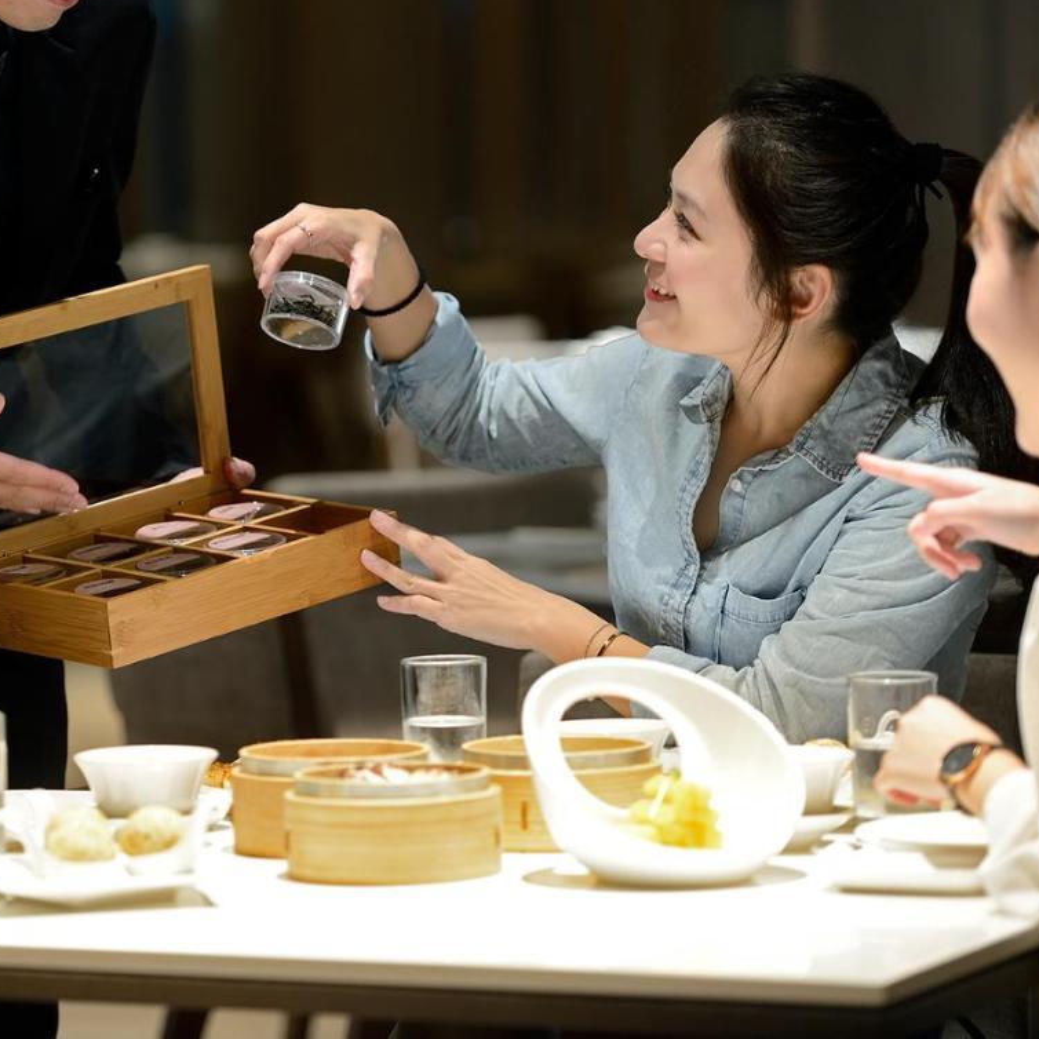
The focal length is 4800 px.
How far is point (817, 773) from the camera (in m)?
4.359
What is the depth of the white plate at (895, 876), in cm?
374.4
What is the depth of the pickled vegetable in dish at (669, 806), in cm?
388.5
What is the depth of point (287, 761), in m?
4.148
